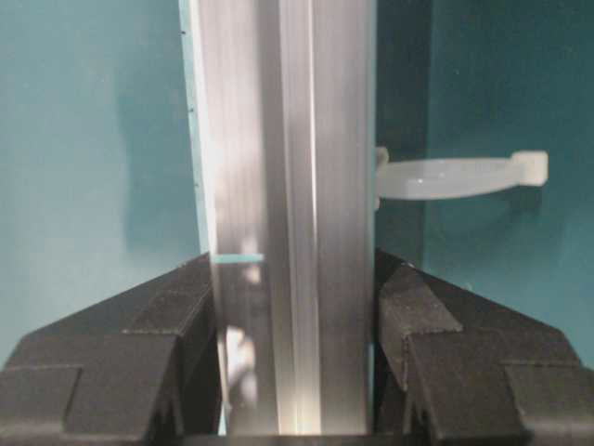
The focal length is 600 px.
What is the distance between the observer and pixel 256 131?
0.100 m

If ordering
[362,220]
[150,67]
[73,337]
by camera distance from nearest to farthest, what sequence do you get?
[73,337]
[362,220]
[150,67]

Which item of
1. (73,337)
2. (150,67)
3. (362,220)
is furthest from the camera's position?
(150,67)

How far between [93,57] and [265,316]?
8.9cm

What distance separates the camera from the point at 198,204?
169mm

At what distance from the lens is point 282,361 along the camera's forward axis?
11.1cm

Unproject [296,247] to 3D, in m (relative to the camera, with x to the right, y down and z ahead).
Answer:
(0.001, 0.003, 0.105)

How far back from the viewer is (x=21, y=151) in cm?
16.4

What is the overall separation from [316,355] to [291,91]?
47 millimetres

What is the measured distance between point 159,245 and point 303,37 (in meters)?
0.094

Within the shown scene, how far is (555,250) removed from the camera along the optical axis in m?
0.173

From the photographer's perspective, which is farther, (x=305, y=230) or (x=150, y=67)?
(x=150, y=67)

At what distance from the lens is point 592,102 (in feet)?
0.514

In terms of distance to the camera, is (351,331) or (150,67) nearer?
(351,331)

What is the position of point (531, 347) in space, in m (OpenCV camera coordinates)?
(0.032, 0.016, 0.082)

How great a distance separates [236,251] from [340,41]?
0.128 ft

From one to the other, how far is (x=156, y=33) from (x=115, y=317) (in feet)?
0.286

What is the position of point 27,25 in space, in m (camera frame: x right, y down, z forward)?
(-0.067, -0.052, 0.152)

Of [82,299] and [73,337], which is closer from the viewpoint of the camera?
[73,337]

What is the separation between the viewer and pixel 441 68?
0.154 meters

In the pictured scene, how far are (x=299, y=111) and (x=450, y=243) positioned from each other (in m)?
0.088

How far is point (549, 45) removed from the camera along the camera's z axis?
151mm

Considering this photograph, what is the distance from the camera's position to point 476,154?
162 millimetres
